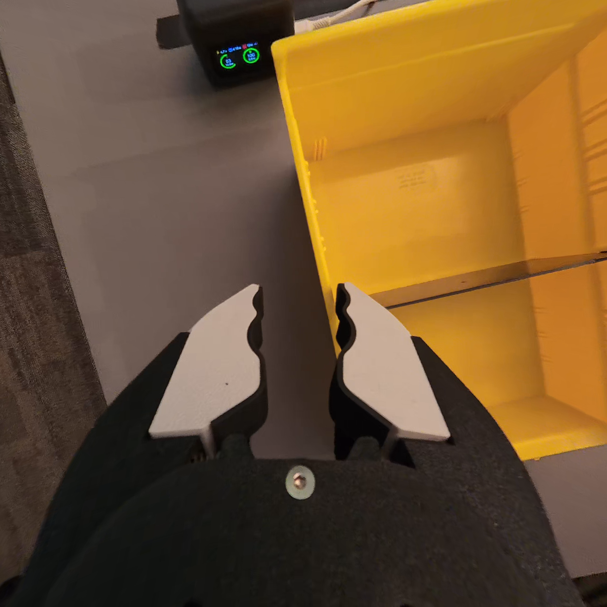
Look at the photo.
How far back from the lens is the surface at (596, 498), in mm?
257

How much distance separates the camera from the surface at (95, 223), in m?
0.230

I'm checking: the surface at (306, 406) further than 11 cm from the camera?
yes

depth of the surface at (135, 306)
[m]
0.237

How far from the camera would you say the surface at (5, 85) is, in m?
0.893

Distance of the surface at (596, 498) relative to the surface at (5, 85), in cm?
176.7

